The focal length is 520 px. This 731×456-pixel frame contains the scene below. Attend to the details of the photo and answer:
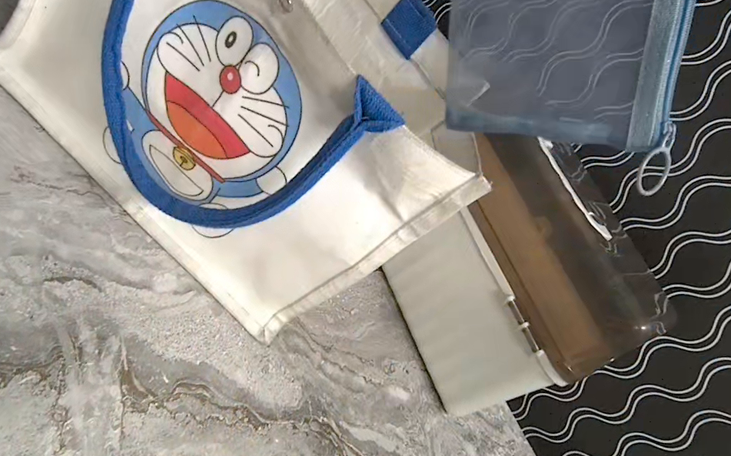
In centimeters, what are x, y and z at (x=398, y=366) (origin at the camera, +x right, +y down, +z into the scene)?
(2.9, 13.1, 53.0)

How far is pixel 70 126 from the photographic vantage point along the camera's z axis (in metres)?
0.350

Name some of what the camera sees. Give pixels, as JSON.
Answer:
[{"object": "pouch", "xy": [563, 8]}]

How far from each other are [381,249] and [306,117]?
9.9 centimetres

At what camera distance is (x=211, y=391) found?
36.1cm

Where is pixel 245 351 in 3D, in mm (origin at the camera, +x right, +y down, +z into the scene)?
(-97, 91, 398)

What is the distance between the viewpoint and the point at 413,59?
19.72 inches

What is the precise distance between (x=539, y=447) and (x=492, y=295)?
31.2cm

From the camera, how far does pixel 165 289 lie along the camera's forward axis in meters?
0.364

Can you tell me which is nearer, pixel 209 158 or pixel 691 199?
pixel 209 158

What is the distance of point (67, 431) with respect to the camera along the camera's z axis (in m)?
0.278

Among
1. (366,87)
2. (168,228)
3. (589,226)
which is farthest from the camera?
(589,226)

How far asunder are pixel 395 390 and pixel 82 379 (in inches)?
11.77

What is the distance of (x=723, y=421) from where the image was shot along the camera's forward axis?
59.1cm

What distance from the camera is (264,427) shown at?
0.383 m

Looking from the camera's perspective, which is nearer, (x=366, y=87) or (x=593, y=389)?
(x=366, y=87)

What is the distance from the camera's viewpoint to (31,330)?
0.285 m

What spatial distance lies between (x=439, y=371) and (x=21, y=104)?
42.2cm
